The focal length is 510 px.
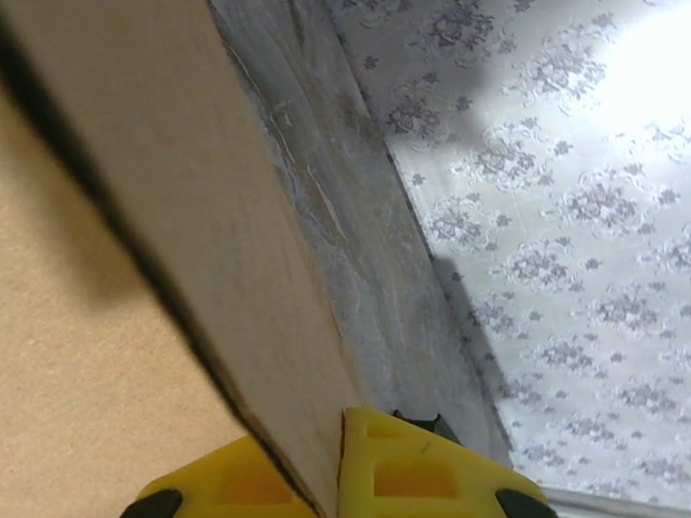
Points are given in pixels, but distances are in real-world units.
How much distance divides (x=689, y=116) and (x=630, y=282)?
0.154 meters

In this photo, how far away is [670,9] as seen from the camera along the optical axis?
12.71 inches

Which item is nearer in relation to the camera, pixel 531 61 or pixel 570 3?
pixel 570 3

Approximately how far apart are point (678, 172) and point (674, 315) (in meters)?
0.142

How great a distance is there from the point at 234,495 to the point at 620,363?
531mm

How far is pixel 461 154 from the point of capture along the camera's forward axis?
44.5 centimetres

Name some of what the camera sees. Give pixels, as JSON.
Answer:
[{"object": "raised back wall", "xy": [176, 191]}]

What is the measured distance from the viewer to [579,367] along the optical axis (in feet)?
1.753

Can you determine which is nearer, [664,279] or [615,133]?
[615,133]

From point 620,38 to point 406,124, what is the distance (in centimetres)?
17.4

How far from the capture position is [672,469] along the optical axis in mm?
565

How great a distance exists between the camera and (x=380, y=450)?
0.075m

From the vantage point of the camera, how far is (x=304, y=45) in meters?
0.380

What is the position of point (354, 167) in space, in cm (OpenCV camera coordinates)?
(0.7, -7.6, 41.9)

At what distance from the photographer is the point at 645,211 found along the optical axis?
0.408 meters

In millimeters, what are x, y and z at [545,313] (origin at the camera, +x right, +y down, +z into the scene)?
(200, 54, 510)

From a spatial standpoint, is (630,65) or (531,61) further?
(531,61)

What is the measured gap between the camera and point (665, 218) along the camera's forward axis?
40.5 cm
